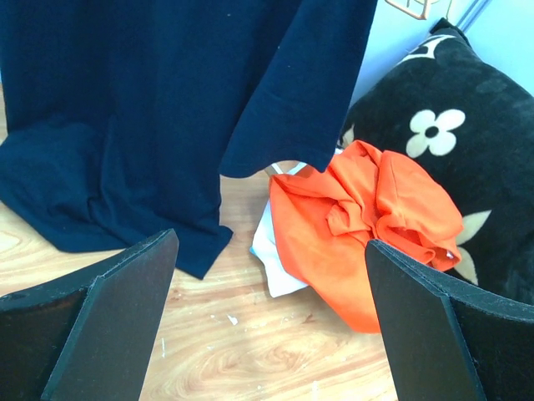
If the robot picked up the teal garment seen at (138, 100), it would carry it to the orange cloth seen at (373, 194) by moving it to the right in the frame.
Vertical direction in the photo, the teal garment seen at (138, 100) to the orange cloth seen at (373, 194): down.
